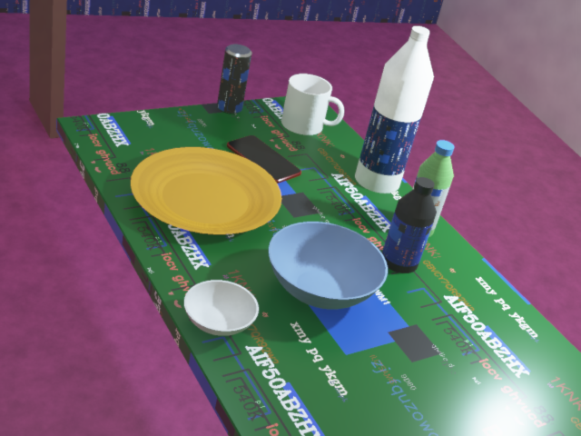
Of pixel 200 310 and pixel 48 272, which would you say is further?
pixel 48 272

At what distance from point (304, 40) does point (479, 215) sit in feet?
5.08

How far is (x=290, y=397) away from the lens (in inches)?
44.62

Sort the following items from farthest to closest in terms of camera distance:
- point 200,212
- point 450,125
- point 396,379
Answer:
point 450,125, point 200,212, point 396,379

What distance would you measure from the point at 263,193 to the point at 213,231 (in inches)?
6.31

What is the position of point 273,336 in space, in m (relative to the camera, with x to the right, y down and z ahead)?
(-0.024, 0.171, 1.222)

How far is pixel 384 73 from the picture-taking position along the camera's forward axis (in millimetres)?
1484

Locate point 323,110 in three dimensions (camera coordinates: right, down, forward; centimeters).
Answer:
(6.7, -21.6, 169.8)

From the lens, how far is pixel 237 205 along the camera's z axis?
1.46 meters

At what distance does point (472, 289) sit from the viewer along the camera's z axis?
139.9 cm

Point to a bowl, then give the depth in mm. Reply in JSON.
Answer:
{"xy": [327, 264], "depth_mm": 1368}

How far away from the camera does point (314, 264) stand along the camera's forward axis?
136.4 centimetres

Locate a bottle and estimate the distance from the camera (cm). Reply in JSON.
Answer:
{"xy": [410, 228], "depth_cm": 134.7}

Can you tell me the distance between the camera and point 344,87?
13.161 feet

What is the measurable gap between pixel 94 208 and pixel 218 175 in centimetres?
147.8

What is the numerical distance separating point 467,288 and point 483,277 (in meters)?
0.05

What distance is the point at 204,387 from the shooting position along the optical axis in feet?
3.75

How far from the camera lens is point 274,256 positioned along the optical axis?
1.31 m

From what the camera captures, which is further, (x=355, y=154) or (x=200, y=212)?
(x=355, y=154)
